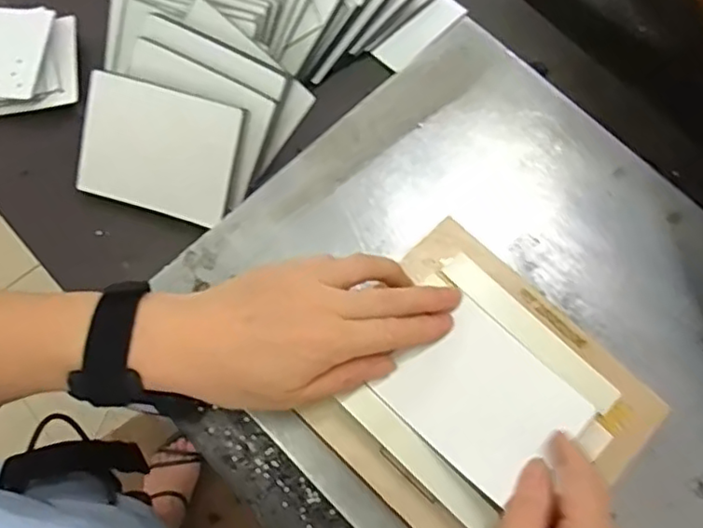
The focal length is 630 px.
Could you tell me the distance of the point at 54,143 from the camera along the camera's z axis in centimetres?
45.2

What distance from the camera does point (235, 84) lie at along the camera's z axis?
1.393 feet

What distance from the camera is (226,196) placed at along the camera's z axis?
0.43 meters

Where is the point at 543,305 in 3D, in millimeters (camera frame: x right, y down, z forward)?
(120, 26, 403)

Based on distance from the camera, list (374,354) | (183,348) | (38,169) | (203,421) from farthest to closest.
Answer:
(38,169) → (203,421) → (374,354) → (183,348)

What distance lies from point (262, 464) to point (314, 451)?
42 mm

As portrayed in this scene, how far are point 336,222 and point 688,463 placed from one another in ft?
0.87

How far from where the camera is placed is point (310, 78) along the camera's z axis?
0.49 m

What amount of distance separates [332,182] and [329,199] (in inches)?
0.53

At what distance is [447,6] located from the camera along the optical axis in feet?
1.70

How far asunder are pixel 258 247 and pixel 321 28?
0.17 meters

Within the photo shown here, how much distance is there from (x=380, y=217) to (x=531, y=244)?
10.5 centimetres

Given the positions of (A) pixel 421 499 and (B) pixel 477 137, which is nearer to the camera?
(A) pixel 421 499

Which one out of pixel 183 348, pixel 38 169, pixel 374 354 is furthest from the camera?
pixel 38 169

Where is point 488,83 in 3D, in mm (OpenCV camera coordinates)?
(101, -134, 476)

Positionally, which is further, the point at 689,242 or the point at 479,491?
the point at 689,242

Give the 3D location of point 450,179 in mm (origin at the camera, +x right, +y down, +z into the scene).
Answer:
(70, -60, 451)

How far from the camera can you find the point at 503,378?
378 millimetres

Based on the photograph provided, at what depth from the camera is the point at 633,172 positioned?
0.46 metres

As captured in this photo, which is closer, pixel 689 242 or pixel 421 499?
pixel 421 499

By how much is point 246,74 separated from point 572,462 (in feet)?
1.01

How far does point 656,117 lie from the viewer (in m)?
0.51

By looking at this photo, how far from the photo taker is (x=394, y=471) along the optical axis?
36.2 centimetres
